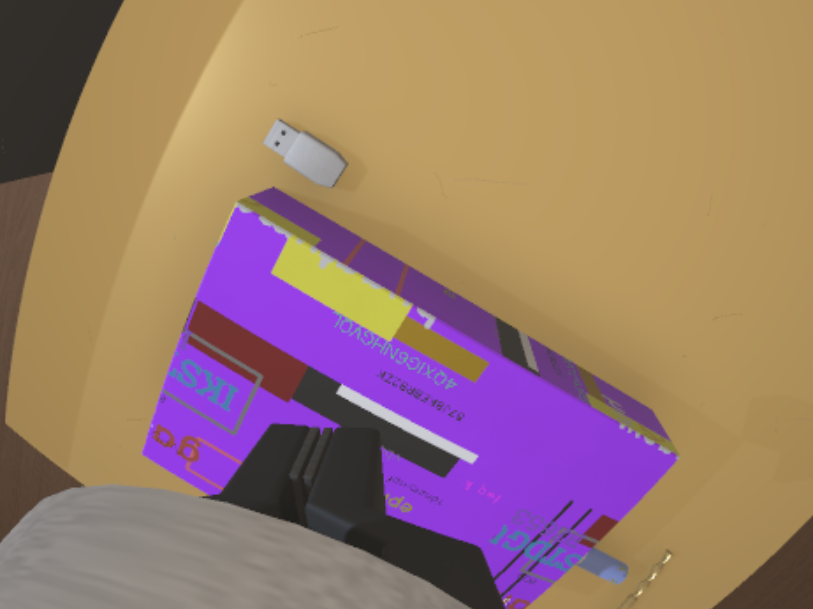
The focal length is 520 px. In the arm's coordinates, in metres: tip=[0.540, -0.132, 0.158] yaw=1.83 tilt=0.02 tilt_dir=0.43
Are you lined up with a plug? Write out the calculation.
Plug: pixel (307, 154)
Going straight down, the gripper lands at: (381, 320)
Error right in the picture ≈ -0.034 m
Error up in the picture ≈ 0.058 m
Picture right, in the arm's axes = (cos(yaw), sin(yaw)) = (cos(1.83), sin(1.83)) = (-0.256, 0.967)
Picture up, in the arm's axes = (-sin(yaw), cos(yaw)) = (-0.967, -0.256)
Move = error right × picture right + error up × picture up = -0.034 × (-0.256, 0.967) + 0.058 × (-0.967, -0.256) = (-0.047, -0.048) m
Target = tip + move = (0.540, -0.132) + (-0.047, -0.048) = (0.493, -0.180) m
Length of the move = √((-0.047)² + (-0.048)²) = 0.067 m
Lined up (within 0.02 m)? 0.067 ≥ 0.02, so no
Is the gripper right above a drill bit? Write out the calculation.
Drill bit: pixel (641, 588)
Going straight down, the gripper lands at: (381, 320)
Error right in the picture ≈ 0.148 m
Error up in the picture ≈ -0.202 m
Picture right, in the arm's axes = (cos(yaw), sin(yaw)) = (cos(1.83), sin(1.83)) = (-0.256, 0.967)
Picture up, in the arm's axes = (-sin(yaw), cos(yaw)) = (-0.967, -0.256)
Move = error right × picture right + error up × picture up = 0.148 × (-0.256, 0.967) + (-0.202) × (-0.967, -0.256) = (0.157, 0.195) m
Target = tip + move = (0.540, -0.132) + (0.157, 0.195) = (0.697, 0.063) m
Length of the move = √(0.157² + 0.195²) = 0.250 m
Lined up (within 0.02 m)? 0.250 ≥ 0.02, so no
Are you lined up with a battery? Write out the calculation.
Battery: pixel (604, 565)
Going straight down, the gripper lands at: (381, 320)
Error right in the picture ≈ 0.114 m
Error up in the picture ≈ -0.165 m
Picture right, in the arm's axes = (cos(yaw), sin(yaw)) = (cos(1.83), sin(1.83)) = (-0.256, 0.967)
Picture up, in the arm's axes = (-sin(yaw), cos(yaw)) = (-0.967, -0.256)
Move = error right × picture right + error up × picture up = 0.114 × (-0.256, 0.967) + (-0.165) × (-0.967, -0.256) = (0.130, 0.152) m
Target = tip + move = (0.540, -0.132) + (0.130, 0.152) = (0.670, 0.020) m
Length of the move = √(0.130² + 0.152²) = 0.200 m
Lined up (within 0.02 m)? 0.200 ≥ 0.02, so no
